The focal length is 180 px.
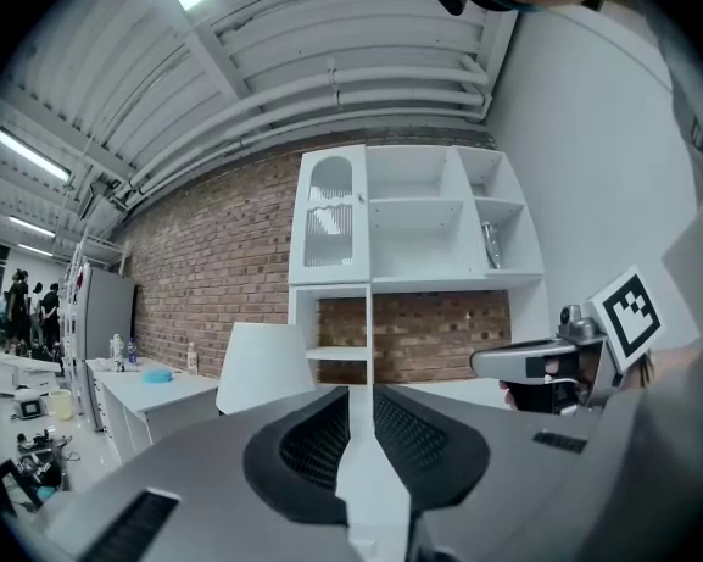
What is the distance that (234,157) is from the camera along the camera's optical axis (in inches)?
52.76

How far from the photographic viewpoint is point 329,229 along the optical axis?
66.7cm

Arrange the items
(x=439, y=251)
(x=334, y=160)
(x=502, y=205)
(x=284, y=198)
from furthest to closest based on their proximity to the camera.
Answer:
1. (x=284, y=198)
2. (x=439, y=251)
3. (x=334, y=160)
4. (x=502, y=205)

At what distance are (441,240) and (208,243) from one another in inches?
59.82

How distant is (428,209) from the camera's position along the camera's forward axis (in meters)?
0.69

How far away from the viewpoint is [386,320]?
0.86m

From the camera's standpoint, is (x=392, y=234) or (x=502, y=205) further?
(x=392, y=234)

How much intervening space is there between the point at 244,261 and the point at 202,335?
0.58 m

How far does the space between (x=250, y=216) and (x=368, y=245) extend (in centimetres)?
95.7

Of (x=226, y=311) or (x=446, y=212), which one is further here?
(x=226, y=311)

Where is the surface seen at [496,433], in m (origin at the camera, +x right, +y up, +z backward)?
(0.048, -0.050, -0.040)

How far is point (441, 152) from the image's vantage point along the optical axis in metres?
0.71

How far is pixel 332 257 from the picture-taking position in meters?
0.64

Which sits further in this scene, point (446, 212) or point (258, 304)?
point (258, 304)

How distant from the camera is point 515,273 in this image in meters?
0.52

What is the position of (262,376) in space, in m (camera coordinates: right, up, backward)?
(-0.145, -0.152, -0.259)

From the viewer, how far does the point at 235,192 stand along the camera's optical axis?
1221 millimetres

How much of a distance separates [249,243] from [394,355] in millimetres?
1076

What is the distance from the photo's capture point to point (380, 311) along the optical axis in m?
0.87

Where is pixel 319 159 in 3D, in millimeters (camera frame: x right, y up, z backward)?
(-144, 553, -750)

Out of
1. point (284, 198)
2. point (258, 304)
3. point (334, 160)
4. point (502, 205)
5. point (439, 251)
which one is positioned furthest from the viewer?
point (284, 198)

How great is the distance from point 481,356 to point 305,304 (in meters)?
0.63

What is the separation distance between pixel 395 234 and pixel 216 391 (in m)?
1.30
